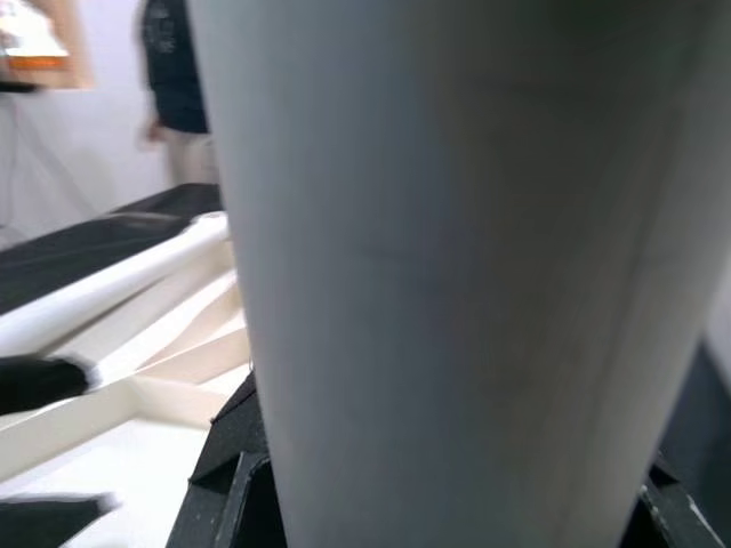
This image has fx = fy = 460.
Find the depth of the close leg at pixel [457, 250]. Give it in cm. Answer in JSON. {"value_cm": 4.5}
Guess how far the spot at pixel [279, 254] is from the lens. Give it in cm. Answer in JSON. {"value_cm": 5.2}
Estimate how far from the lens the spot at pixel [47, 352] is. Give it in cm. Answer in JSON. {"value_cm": 32.1}
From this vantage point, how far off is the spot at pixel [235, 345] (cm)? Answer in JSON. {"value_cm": 35.4}
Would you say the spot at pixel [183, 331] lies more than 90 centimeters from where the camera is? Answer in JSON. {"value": false}
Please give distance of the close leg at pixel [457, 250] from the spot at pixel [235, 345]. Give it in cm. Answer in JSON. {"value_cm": 33.3}
